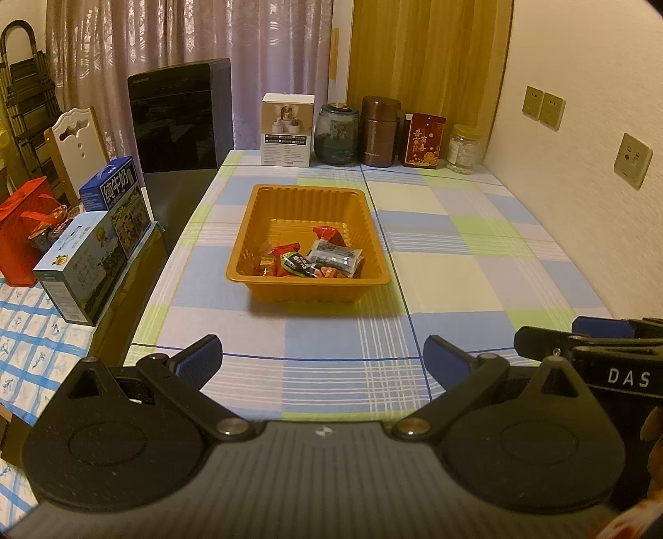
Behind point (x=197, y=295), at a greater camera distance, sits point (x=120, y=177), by 37.4 cm.
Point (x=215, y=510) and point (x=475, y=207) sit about 80.4 cm from each other.
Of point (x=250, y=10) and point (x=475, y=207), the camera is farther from point (x=250, y=10).
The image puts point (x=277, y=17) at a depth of 123.1 cm.
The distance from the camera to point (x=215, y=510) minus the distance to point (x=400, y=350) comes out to -35.2 cm.
